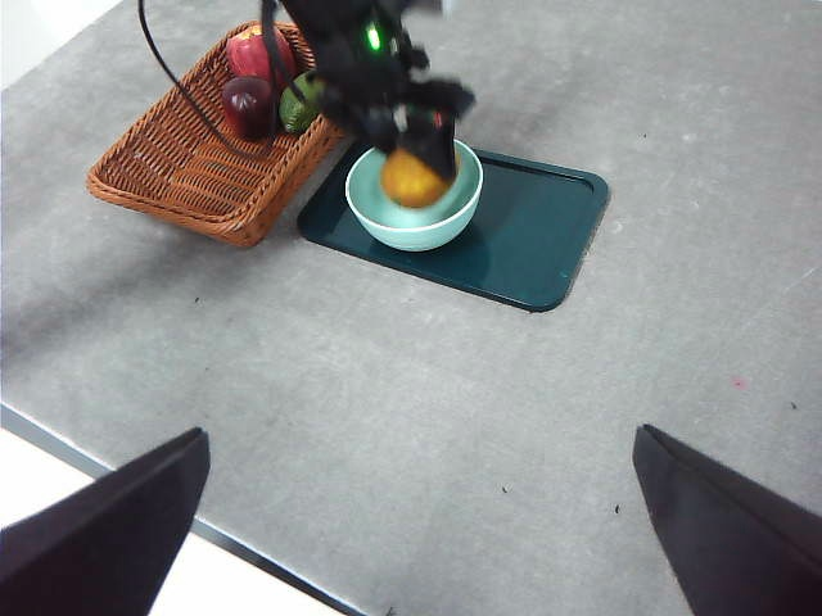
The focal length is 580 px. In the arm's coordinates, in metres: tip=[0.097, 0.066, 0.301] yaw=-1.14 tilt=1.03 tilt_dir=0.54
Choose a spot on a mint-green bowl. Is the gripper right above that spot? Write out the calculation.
Mint-green bowl: at (415, 230)
Going straight down, the gripper lands: below the picture
Offset right in the picture ≈ -0.045 m
Offset up in the picture ≈ 0.285 m
Picture right, in the arm's axes = (cos(yaw), sin(yaw)) = (cos(-1.14), sin(-1.14)) = (0.418, -0.909)
Picture up, in the arm's axes = (-sin(yaw), cos(yaw)) = (0.909, 0.418)
Move = offset right * picture right + offset up * picture up = -0.045 * (0.418, -0.909) + 0.285 * (0.909, 0.418) = (0.240, 0.160) m
Goal = tip + move = (0.097, 0.066) + (0.240, 0.160) = (0.337, 0.226) m
Distance to move = sqrt(0.240^2 + 0.160^2) = 0.288 m
Lined up (within 0.02 m)? 0.288 >= 0.02, so no
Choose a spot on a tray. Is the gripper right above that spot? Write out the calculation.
Tray: at (520, 249)
Going straight down, the gripper lands: below the picture
Offset right in the picture ≈ 0.041 m
Offset up in the picture ≈ 0.299 m
Picture right, in the arm's axes = (cos(yaw), sin(yaw)) = (cos(-1.14), sin(-1.14)) = (0.418, -0.909)
Picture up, in the arm's axes = (-sin(yaw), cos(yaw)) = (0.909, 0.418)
Move = offset right * picture right + offset up * picture up = 0.041 * (0.418, -0.909) + 0.299 * (0.909, 0.418) = (0.289, 0.088) m
Goal = tip + move = (0.097, 0.066) + (0.289, 0.088) = (0.386, 0.154) m
Distance to move = sqrt(0.289^2 + 0.088^2) = 0.302 m
Lined up (within 0.02 m)? 0.302 >= 0.02, so no
